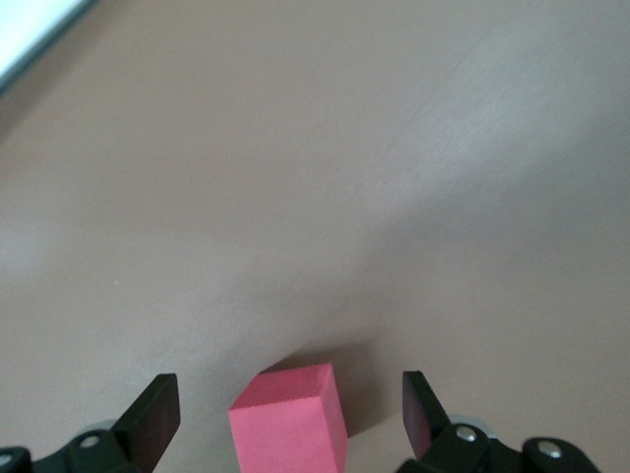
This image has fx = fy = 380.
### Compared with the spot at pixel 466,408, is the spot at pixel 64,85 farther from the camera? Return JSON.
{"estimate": true}

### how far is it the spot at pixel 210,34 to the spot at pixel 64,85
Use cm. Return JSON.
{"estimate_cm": 13.0}

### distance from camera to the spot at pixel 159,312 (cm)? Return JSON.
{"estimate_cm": 30.3}

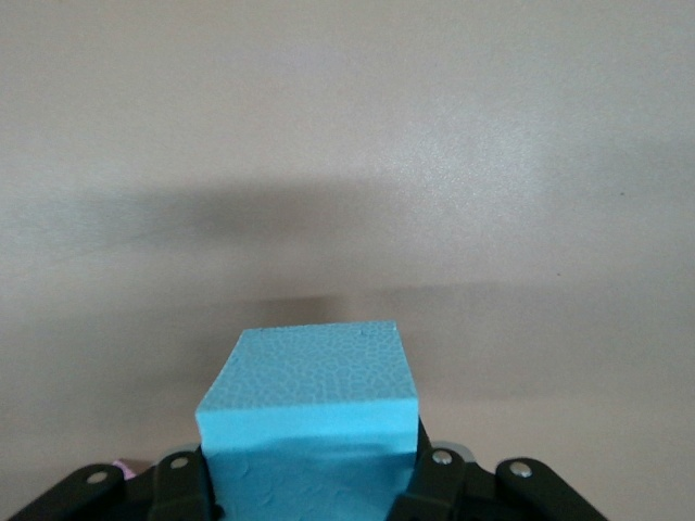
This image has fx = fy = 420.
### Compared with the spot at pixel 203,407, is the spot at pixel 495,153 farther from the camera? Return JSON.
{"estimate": true}

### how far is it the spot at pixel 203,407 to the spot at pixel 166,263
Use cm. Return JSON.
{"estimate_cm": 14.0}

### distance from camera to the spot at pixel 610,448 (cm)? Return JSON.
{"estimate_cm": 24.3}

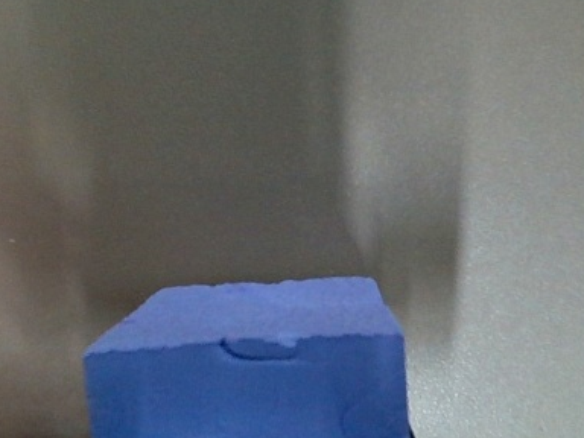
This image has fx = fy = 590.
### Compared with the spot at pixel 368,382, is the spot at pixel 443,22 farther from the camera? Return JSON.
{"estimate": true}

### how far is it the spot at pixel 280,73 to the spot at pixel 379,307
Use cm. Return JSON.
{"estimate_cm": 7.2}

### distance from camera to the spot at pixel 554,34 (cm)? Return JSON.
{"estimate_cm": 15.8}

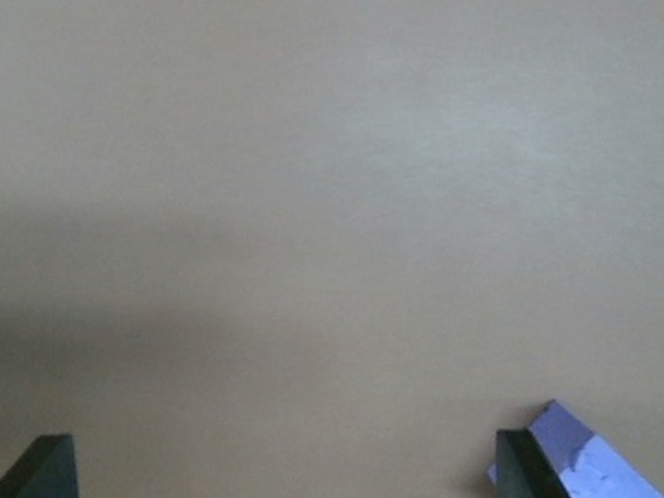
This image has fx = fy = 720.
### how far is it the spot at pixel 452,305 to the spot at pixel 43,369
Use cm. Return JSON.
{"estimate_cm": 24.5}

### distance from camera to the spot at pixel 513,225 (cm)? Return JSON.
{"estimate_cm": 43.8}

